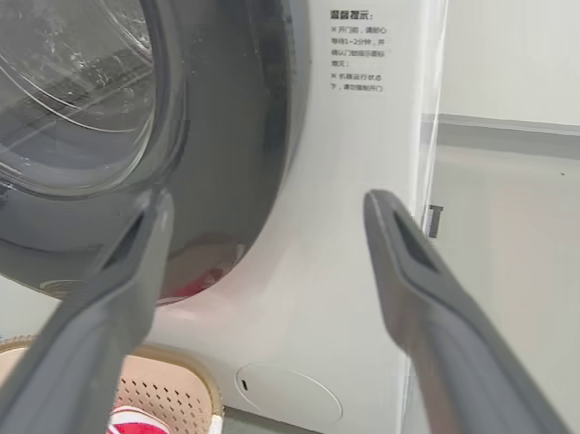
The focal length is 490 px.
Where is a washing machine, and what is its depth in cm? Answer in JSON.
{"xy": [68, 36], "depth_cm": 38.0}
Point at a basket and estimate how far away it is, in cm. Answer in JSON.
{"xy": [165, 383], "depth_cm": 49.0}
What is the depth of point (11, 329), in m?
0.621
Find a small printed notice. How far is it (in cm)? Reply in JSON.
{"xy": [357, 33], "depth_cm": 25.5}
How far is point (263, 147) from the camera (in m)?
0.263
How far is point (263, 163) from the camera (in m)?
0.269
